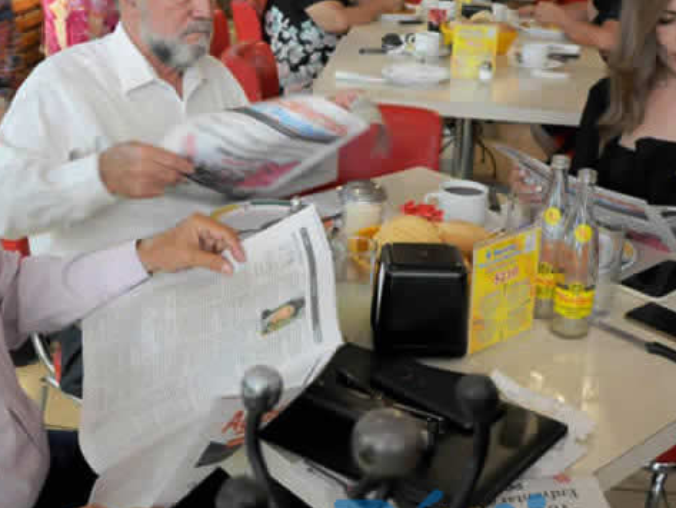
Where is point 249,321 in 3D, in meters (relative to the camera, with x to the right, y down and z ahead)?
(-0.13, 0.10, 1.36)

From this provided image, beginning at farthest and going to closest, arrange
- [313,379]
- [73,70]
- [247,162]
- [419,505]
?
1. [73,70]
2. [247,162]
3. [313,379]
4. [419,505]

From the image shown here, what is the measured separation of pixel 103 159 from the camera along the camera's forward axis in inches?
67.3

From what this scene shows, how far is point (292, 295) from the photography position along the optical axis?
1.38 m

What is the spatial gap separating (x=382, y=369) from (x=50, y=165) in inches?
36.7

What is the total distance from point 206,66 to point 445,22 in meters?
1.98

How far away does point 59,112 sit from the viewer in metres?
1.96

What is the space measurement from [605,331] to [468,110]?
5.25 ft

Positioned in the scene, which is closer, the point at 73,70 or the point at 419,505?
the point at 419,505

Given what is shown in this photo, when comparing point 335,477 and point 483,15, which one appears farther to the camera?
point 483,15

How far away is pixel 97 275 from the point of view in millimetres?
1574

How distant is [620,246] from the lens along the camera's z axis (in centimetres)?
168

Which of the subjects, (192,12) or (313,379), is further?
(192,12)

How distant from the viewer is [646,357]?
4.87 ft

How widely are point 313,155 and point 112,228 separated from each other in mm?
611

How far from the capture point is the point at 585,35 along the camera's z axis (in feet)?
13.0

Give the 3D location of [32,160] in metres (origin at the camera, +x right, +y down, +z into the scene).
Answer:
(-0.63, -0.19, 1.84)

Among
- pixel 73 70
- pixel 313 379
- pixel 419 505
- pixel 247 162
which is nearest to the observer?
pixel 419 505

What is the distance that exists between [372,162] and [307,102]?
0.91 meters

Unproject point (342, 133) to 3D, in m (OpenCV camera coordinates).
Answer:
(0.01, -0.20, 1.56)

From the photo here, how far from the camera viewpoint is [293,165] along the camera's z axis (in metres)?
1.61

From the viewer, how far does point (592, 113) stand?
244 cm

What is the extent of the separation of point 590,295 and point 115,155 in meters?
0.88
